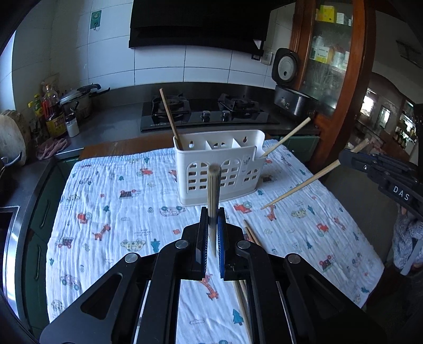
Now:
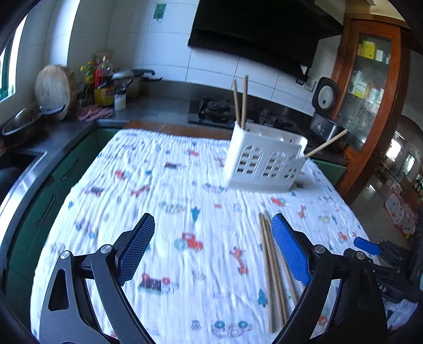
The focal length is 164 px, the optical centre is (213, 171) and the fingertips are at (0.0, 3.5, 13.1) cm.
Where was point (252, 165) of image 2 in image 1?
[203, 181]
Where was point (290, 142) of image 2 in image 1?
[242, 144]
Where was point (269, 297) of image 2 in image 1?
[244, 315]
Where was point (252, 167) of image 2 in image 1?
[204, 182]
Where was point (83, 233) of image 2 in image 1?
[69, 287]
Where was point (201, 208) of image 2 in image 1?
[161, 238]
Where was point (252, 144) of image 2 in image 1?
[196, 162]
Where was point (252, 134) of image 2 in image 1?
[193, 151]
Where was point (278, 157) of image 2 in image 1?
[230, 165]
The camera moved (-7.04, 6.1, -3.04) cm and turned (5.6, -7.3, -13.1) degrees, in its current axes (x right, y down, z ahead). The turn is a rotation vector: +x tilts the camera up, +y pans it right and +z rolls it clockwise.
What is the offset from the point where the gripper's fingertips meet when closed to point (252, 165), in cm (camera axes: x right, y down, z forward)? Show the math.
Same point in image 1: (203, 181)
Lens distortion: small
Without the rotation = (203, 181) rotated by (-5.6, 7.3, 13.1) degrees = (220, 197)
Disparity in x = 220 − 252 = -32 px
Pixels from centre = 220 − 213 = 7 px
Depth = (focal length × move right − pixels from centre × move ahead) / disparity = (164 × (-7.04) − 7 × (-3.04)) / (-32) = (-1154.56 − (-21.28)) / (-32) = -1133.28 / (-32) = 35.4 cm
Right of the camera ≈ 8.7 cm
Down from the camera ≈ -1.2 cm
From the fingertips = (right, down, depth) − fingertips = (8.7, -1.2, 35.4) − (0.0, 3.5, 13.1) = (8.7, -4.7, 22.3) cm
Is that point where the fingertips would close? no
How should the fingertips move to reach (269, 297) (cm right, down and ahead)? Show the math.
Same point in image 1: (244, 315)
Lens distortion: too large to triangulate
Depth ≈ 18.1 cm
Right of the camera ≈ 8.5 cm
Down from the camera ≈ 19.2 cm
From the fingertips = (right, down, depth) − fingertips = (8.5, 19.2, 18.1) − (0.0, 3.5, 13.1) = (8.5, 15.7, 5.0) cm
Is that point where the fingertips would close? no
